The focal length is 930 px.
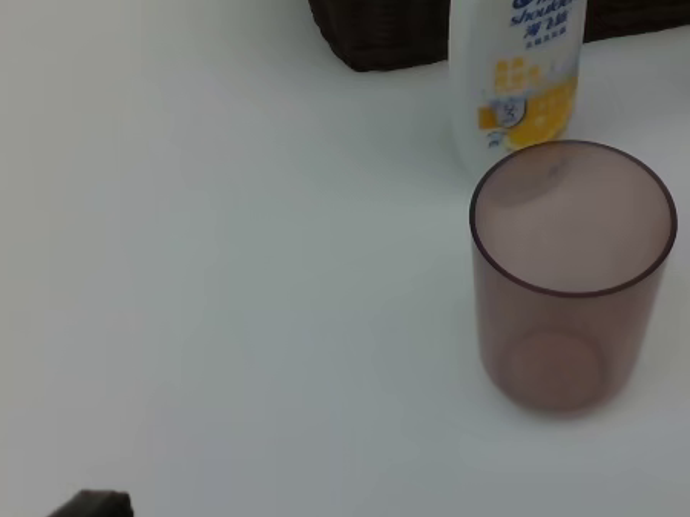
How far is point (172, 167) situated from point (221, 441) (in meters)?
0.161

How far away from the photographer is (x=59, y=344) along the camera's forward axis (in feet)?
1.410

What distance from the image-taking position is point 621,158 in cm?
33.5

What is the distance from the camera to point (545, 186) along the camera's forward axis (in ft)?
1.150

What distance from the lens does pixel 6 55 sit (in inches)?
21.82

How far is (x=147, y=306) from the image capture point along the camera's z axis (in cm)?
43.8

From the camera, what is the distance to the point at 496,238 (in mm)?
345

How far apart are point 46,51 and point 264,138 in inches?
5.94

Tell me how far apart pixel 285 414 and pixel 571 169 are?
15.7 cm

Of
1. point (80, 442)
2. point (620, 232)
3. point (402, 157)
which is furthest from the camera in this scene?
point (402, 157)

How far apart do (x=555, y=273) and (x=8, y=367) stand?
0.798 feet

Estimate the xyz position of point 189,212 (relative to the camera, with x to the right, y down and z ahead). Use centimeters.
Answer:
(-7.7, -2.3, 47.1)

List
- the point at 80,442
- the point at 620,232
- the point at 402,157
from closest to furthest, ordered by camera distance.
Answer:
the point at 620,232
the point at 80,442
the point at 402,157

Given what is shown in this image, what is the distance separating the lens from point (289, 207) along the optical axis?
466mm

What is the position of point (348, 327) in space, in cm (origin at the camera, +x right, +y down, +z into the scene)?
(0.2, 3.1, 42.0)

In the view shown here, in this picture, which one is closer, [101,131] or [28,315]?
[28,315]

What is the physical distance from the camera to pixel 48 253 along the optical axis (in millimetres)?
463

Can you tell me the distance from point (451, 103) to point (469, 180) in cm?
6.0

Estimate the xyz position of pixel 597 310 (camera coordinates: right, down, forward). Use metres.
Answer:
(0.083, 0.017, 0.302)

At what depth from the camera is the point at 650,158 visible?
464 mm

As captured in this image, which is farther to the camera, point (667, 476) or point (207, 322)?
point (207, 322)

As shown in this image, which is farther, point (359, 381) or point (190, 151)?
point (190, 151)

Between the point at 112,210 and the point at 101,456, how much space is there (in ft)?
0.441
